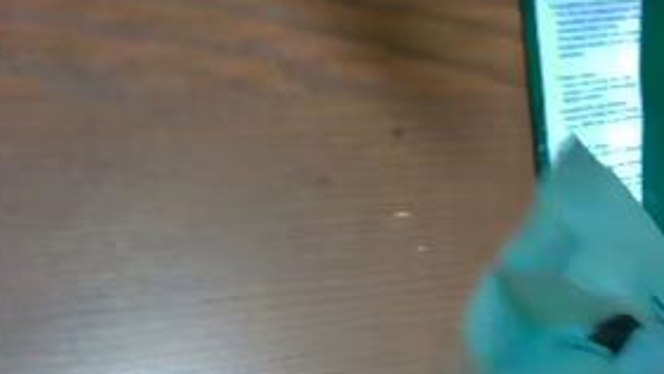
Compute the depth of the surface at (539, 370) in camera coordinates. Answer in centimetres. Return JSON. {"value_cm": 10.8}
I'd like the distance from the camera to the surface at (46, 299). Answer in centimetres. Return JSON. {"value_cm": 30.4}
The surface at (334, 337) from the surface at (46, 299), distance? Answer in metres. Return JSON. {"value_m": 0.110}
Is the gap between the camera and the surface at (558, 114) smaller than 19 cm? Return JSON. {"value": false}
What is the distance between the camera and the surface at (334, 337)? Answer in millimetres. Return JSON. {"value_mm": 336}
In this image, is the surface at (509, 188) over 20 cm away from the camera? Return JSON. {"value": true}
